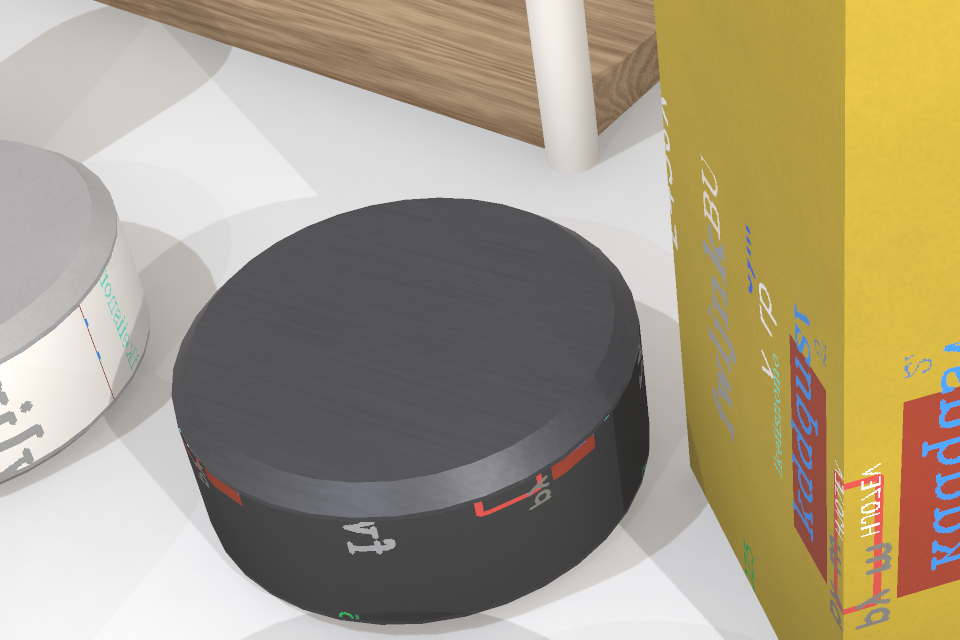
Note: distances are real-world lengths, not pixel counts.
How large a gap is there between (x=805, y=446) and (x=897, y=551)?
19 mm

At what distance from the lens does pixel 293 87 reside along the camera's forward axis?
0.440 metres

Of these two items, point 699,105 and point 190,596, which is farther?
point 190,596

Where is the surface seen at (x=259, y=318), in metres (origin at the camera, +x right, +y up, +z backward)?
(-0.040, 0.000, -0.313)

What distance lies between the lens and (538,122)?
40.0 cm

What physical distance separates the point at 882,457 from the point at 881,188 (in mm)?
44

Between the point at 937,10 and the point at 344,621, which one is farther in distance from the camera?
the point at 344,621

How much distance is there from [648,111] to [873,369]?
20.5cm

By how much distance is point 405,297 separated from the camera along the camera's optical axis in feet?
1.024

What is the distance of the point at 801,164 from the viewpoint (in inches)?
8.14

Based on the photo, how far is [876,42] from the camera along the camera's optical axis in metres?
0.183

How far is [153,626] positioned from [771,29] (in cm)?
16.5

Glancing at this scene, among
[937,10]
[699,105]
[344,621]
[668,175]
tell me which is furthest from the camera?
[344,621]

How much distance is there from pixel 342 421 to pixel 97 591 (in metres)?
0.063

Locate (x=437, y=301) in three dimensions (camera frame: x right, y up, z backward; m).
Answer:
(-0.008, 0.003, -0.310)

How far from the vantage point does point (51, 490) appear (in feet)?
1.106

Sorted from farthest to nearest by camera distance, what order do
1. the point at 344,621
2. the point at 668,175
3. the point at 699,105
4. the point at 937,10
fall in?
1. the point at 344,621
2. the point at 668,175
3. the point at 699,105
4. the point at 937,10

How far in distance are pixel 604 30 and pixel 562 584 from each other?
163 millimetres

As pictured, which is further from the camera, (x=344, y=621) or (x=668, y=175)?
(x=344, y=621)

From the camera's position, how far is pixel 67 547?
32.5 centimetres

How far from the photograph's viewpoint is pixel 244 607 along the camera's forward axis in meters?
0.307

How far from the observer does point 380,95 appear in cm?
43.1

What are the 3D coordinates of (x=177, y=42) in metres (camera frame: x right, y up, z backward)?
(-0.082, 0.076, -0.466)
